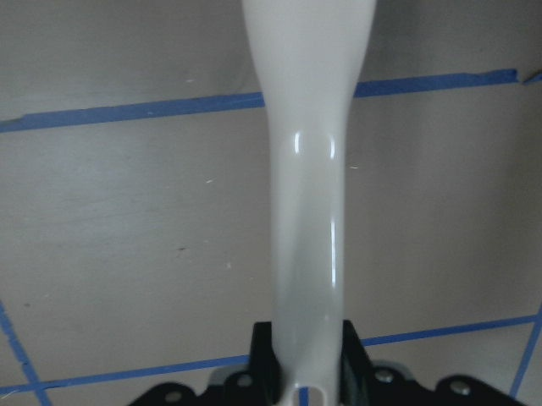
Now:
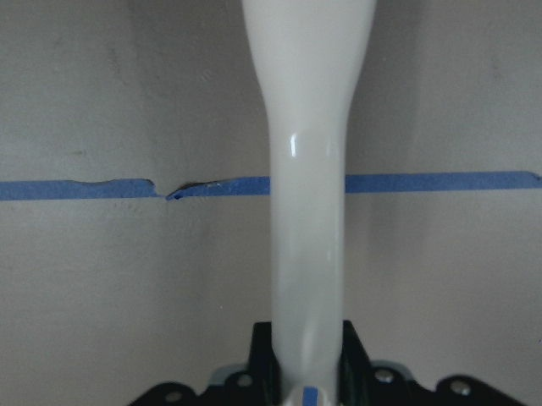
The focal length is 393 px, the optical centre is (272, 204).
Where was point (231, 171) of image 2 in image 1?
[524, 66]
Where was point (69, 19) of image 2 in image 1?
out of view
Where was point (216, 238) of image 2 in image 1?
[498, 122]
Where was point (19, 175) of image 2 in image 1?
[378, 77]
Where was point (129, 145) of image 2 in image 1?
[461, 49]
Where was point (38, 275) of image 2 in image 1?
[363, 162]
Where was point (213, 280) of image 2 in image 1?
[486, 158]
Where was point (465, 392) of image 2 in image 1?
on the gripper
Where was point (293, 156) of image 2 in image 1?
moved
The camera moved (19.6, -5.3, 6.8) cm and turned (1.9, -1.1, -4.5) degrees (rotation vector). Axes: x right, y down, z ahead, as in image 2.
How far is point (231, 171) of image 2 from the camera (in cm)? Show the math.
Match in image 1: (524, 66)
Lens distortion: small
With the camera's turn undone = (524, 66) rotated by (-1.9, 1.1, 4.5) degrees = (542, 99)
Disparity in x = 542 − 231 = 311 px
Pixels from centre = 542 − 272 = 270 px
Depth = (focal length × move right − pixels from centre × move ahead) / disparity = (393 × 19.6 − 270 × 6.8) / 311 = (7702.8 − 1836) / 311 = 5866.8 / 311 = 18.9 cm
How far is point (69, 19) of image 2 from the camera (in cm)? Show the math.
Match in image 1: out of view, so can't triangulate
Depth ≈ 15.5 cm
